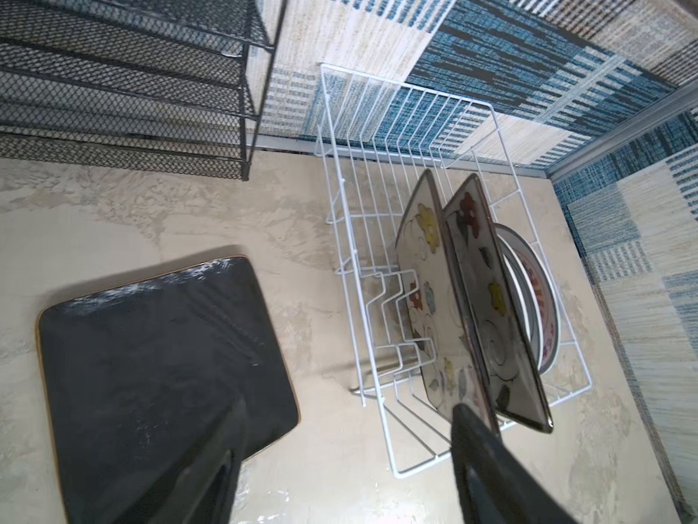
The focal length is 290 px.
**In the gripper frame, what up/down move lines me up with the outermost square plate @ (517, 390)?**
down: 0.127 m

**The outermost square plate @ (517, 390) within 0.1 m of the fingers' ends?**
no

